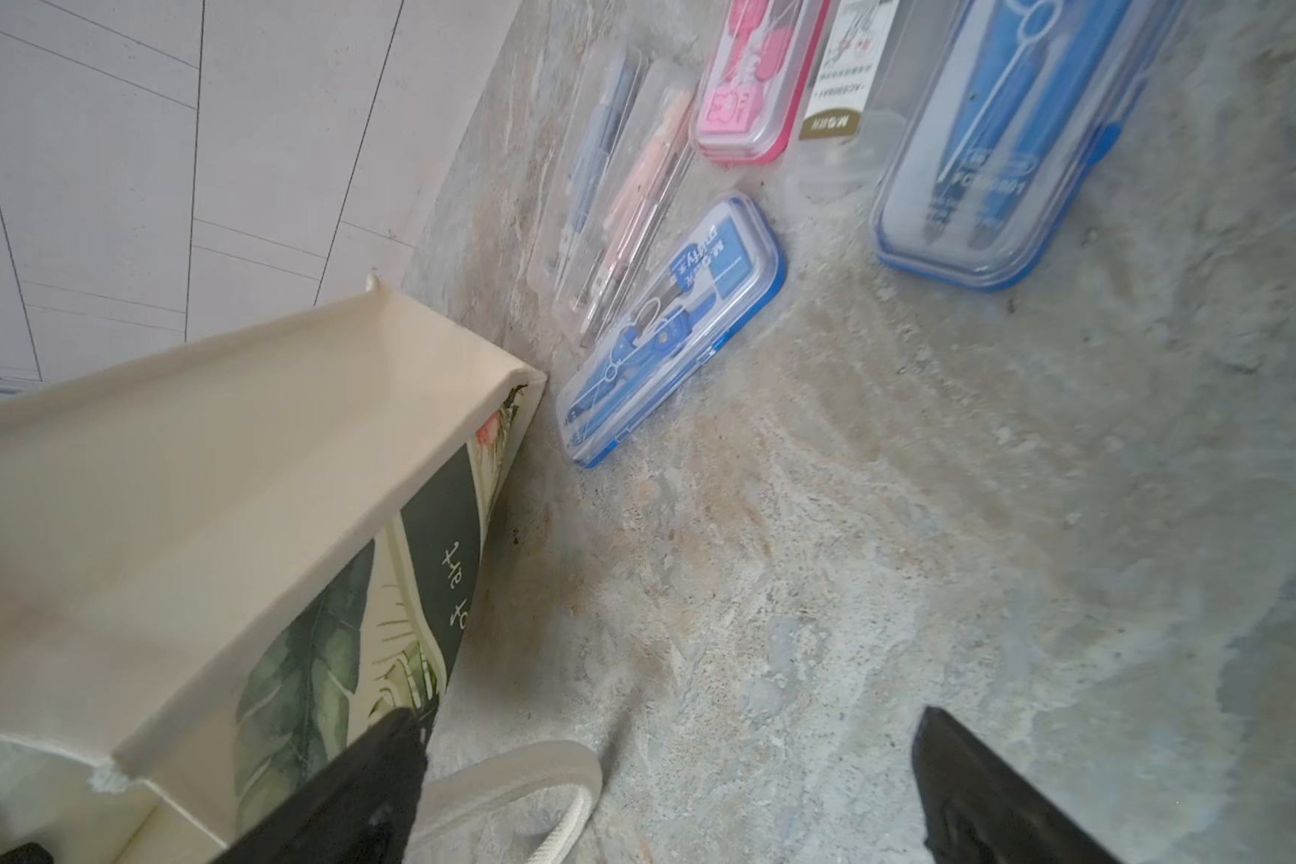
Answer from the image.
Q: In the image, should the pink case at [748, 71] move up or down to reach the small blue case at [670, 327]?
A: down
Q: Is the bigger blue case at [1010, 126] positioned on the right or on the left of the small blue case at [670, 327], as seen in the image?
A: right
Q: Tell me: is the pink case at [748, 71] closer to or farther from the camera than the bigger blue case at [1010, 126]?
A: farther
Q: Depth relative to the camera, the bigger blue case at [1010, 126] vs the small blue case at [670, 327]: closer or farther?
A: closer
